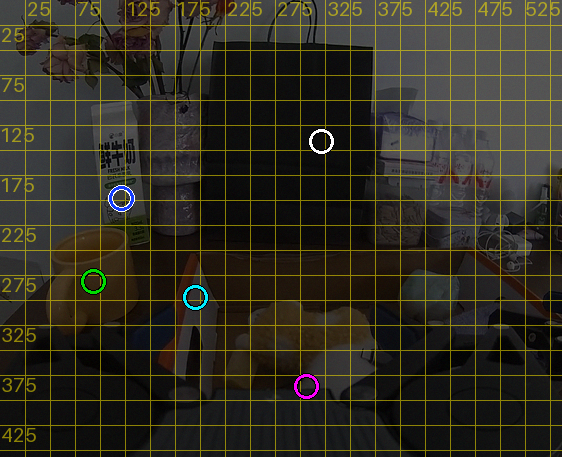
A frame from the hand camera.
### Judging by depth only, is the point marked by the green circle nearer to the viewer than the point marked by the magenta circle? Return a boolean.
false

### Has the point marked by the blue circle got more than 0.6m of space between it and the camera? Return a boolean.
false

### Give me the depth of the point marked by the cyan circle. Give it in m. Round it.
about 0.25m

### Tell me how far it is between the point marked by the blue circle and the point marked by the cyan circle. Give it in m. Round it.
about 0.27m

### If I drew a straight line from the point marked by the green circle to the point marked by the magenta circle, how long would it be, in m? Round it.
about 0.22m

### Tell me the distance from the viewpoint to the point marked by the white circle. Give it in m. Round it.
about 0.45m

